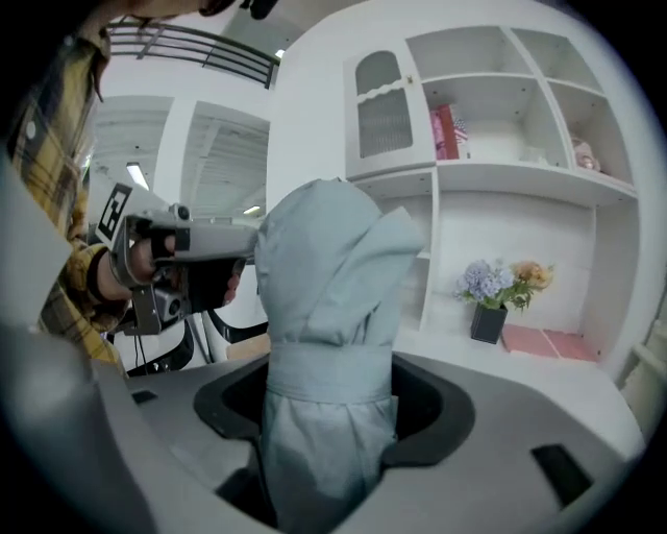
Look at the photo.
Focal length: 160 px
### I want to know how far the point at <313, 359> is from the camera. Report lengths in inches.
About 2.6 in from the camera.

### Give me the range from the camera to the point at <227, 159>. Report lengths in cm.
Its depth is about 198.5 cm.

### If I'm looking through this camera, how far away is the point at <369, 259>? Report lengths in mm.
Approximately 78 mm.

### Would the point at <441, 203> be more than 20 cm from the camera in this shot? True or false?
true

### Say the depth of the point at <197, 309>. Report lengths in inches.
5.6 in.

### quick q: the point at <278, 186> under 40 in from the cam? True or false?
false

